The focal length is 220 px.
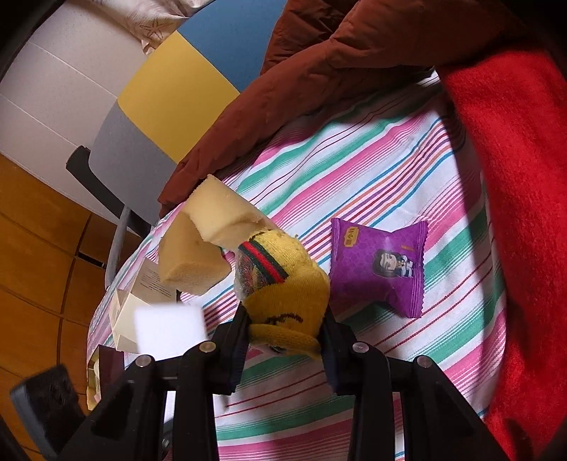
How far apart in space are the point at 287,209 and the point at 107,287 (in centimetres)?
84.2

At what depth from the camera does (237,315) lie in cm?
10.0

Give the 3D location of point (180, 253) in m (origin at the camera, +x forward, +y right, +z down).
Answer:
(0.168, -0.085, 0.004)

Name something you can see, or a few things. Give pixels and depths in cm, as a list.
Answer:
- yellow knitted toy [284,294]: 9.9 cm
- brown jacket [319,71]: 13.8 cm

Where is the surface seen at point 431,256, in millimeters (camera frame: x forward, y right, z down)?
(113, 93, 5)

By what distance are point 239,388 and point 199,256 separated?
11.7 centimetres

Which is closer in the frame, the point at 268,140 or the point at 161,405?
the point at 161,405

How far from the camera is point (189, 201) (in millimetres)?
189

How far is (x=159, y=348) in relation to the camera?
0.457 ft

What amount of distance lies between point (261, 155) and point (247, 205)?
0.11 metres

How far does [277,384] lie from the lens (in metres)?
0.14

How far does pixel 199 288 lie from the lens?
0.20 m

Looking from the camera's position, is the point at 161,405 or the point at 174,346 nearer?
the point at 161,405

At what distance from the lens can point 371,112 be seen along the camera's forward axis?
18.6 cm

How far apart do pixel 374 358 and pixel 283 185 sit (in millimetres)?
182

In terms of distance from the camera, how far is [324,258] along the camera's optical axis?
159mm

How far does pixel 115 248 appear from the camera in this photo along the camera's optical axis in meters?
0.74

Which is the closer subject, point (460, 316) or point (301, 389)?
point (460, 316)
